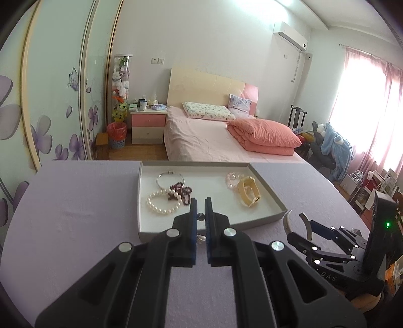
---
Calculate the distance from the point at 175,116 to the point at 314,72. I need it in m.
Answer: 2.97 meters
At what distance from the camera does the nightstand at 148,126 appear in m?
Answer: 1.87 meters
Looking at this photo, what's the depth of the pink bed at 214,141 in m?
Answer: 1.42 meters
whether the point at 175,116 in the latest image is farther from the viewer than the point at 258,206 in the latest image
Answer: yes
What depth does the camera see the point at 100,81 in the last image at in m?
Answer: 1.40 meters
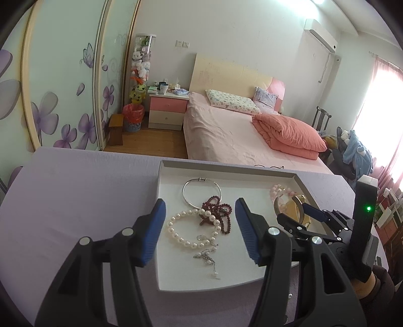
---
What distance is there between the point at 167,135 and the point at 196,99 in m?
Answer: 0.56 meters
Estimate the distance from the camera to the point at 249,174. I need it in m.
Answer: 0.32 meters
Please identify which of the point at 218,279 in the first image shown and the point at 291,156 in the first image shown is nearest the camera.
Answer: the point at 218,279 in the first image shown
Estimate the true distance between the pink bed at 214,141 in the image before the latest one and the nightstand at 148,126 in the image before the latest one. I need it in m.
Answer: 0.95 meters
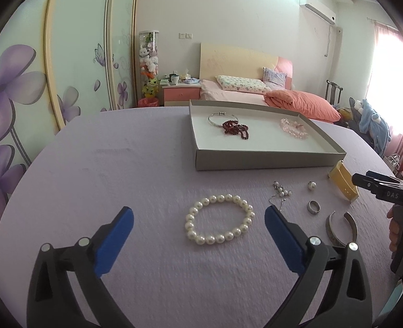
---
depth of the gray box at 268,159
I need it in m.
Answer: 0.22 meters
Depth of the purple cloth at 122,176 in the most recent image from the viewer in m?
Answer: 0.20 meters
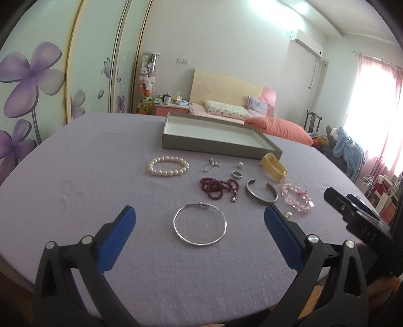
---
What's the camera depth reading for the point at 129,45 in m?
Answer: 1.33 meters
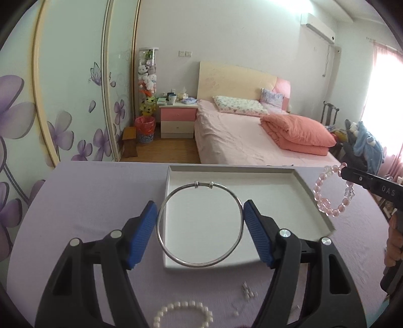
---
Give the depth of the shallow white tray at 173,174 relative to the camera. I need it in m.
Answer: 0.33 meters
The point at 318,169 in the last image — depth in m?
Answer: 0.45 meters
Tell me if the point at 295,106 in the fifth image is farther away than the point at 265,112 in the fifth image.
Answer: yes
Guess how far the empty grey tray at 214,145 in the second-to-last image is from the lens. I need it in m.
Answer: 0.36 meters
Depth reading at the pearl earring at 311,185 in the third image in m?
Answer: 0.20 meters
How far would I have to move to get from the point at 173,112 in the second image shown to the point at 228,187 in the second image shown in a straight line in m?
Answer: 1.68 meters
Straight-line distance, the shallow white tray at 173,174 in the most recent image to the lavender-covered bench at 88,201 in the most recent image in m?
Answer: 0.20 meters
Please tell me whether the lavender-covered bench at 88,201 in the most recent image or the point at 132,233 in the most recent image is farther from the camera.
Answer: the lavender-covered bench at 88,201 in the most recent image
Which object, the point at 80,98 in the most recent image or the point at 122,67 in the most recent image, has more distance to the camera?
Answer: the point at 122,67 in the most recent image
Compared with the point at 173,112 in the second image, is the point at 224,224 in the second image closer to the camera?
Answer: yes
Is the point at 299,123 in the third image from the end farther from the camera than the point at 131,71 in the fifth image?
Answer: no
